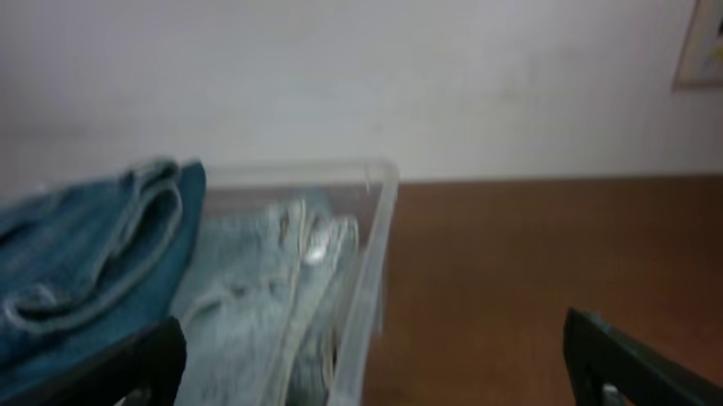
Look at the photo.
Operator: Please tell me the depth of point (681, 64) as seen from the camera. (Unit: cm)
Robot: About 48.4 cm from the camera.
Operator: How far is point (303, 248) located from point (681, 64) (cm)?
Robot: Roughly 56.0 cm.
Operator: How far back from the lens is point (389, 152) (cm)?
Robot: Estimated at 61.1 cm.
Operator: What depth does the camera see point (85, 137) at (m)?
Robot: Somewhere near 0.692 m.
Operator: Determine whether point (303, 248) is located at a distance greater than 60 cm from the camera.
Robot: No
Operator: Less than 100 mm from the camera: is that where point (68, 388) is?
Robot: Yes
